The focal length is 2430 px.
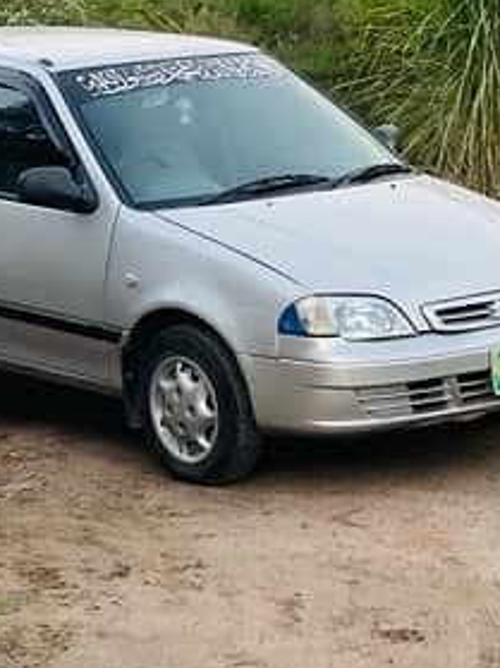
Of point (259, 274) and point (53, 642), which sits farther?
point (259, 274)

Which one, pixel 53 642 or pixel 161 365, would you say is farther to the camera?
pixel 161 365

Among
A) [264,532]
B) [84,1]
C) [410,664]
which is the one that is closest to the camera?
[410,664]

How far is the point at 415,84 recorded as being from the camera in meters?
15.7

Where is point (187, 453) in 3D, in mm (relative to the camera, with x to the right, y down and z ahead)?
(-248, 477, 9682)

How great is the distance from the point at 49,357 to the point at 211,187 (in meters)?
1.00

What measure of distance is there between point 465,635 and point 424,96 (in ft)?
26.7

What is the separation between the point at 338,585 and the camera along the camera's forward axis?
27.1 feet

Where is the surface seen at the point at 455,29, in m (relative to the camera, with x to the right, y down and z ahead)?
(1.28, -1.89, 15.18)

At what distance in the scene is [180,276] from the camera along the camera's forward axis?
963 cm

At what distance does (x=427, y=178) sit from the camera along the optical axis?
1077 centimetres

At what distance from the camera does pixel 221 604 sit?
8066mm

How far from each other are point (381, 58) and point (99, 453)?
6458mm

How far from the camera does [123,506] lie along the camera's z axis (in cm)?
942

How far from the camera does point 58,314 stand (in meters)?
10.1

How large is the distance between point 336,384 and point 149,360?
3.10ft

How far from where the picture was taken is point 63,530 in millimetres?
9082

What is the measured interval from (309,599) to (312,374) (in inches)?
53.3

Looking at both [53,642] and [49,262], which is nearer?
[53,642]

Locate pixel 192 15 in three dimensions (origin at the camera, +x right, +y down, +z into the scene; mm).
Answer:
(-416, -2305, 17617)

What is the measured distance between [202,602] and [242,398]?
1.50 meters

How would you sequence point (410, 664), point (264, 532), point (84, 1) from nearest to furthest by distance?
point (410, 664) → point (264, 532) → point (84, 1)

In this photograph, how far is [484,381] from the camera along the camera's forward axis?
9442mm
